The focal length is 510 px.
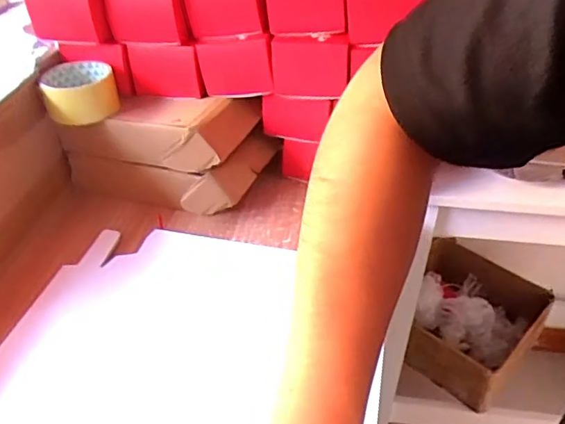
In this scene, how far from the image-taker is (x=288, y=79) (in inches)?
24.27

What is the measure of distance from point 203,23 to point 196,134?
0.137 m

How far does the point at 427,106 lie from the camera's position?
0.267 metres

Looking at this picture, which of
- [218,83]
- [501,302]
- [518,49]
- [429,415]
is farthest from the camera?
[501,302]

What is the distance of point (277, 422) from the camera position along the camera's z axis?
29.0cm

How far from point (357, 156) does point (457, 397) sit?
3.214ft

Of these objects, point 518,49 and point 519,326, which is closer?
point 518,49

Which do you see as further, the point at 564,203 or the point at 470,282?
the point at 470,282

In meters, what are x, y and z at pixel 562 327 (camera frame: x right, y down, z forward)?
(0.785, 0.324, 1.430)

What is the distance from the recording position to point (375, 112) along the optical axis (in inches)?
11.26

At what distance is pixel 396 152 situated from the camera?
11.31 inches

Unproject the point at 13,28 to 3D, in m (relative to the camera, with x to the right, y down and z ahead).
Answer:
(-0.302, -0.205, 0.572)

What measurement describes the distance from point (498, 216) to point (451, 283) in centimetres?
51.8

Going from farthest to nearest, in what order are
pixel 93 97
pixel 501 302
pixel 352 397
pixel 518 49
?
pixel 501 302 > pixel 93 97 > pixel 352 397 > pixel 518 49

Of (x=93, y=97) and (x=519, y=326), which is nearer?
(x=93, y=97)

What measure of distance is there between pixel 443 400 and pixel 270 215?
742 millimetres

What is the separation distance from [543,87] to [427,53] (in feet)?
0.197

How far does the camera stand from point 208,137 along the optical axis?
1.916ft

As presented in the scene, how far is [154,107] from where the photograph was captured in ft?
2.045

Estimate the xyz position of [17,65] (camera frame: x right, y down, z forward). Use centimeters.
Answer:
(-30.7, -16.9, 59.1)

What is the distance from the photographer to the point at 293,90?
2.057 feet

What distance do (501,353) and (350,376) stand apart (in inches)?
38.56

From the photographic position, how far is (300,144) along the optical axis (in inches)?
26.87
